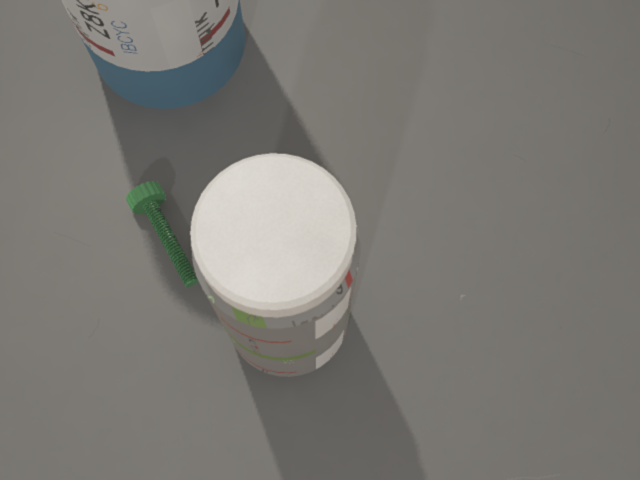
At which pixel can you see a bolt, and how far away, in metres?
(150, 205), 0.393 metres

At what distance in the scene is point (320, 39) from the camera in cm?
44.1

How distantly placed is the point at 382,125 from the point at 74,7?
6.71 inches

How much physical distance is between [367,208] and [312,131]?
0.179 feet

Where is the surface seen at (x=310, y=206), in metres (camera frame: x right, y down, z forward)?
(-0.003, -0.011, 0.257)

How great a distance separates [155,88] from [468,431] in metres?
0.24

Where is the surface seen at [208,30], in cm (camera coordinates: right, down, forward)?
(-5.5, -10.4, 37.7)

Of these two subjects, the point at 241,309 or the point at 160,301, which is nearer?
the point at 241,309

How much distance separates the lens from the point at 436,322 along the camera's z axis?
388mm

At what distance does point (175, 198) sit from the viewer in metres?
0.41

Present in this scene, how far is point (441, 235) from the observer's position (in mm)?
403

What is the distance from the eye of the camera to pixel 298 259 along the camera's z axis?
0.25m

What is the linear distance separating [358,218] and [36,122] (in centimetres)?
18.7

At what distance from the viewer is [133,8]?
338 millimetres

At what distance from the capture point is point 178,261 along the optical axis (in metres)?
0.39

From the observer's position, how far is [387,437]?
0.37 m

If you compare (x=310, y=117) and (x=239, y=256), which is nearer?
(x=239, y=256)

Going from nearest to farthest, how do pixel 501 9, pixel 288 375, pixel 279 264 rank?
pixel 279 264, pixel 288 375, pixel 501 9
